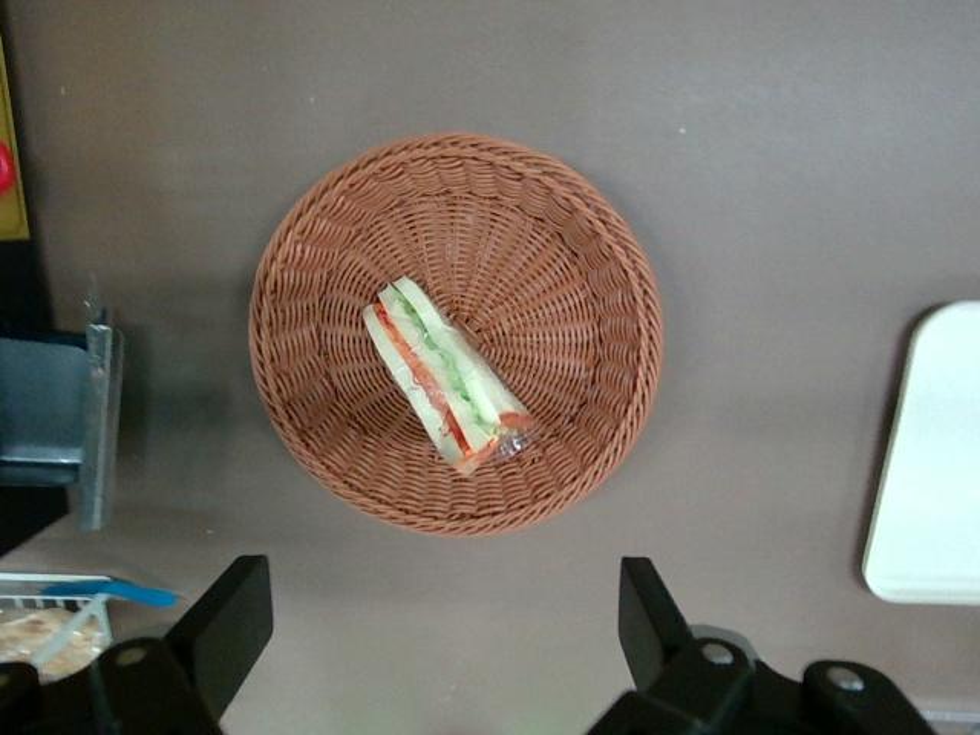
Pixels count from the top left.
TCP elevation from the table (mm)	319
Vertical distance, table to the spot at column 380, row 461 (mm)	23
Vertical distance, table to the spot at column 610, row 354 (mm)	24
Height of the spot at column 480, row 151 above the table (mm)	56
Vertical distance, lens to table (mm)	459
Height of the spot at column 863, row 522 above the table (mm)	0
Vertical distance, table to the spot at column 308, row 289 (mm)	24
